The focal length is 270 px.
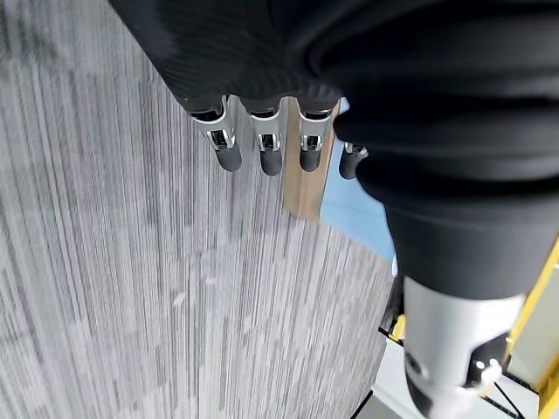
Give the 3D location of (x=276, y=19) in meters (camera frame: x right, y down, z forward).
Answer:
(-0.002, -0.045, 0.060)

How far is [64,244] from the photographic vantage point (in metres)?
0.483

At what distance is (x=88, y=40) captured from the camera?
0.401 metres

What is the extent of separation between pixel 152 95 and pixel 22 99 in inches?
7.03

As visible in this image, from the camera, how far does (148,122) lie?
49.9cm

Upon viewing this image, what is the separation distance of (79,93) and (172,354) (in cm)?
66.0

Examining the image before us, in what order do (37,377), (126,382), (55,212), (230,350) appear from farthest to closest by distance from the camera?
(230,350) > (126,382) > (37,377) > (55,212)

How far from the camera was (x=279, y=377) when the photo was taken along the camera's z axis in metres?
1.248

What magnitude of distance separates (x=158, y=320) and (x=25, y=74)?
549 millimetres

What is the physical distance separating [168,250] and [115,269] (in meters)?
0.108

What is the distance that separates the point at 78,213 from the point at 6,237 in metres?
0.101

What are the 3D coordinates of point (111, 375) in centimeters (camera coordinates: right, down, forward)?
(-41.3, 35.8, 65.0)

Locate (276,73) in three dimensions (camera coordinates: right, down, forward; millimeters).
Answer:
(-3, -44, 79)

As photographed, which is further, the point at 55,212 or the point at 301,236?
the point at 301,236

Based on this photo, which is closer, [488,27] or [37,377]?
[488,27]

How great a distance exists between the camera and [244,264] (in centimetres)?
81.9

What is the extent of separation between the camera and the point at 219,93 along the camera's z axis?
9.5 centimetres

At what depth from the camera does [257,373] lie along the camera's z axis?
1104mm

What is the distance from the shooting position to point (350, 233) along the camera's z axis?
2.328 feet

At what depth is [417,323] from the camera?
0.074m

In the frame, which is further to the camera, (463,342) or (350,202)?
(350,202)

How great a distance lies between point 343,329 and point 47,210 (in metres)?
1.471

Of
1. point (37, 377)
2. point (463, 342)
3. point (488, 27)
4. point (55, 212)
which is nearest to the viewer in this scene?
point (488, 27)
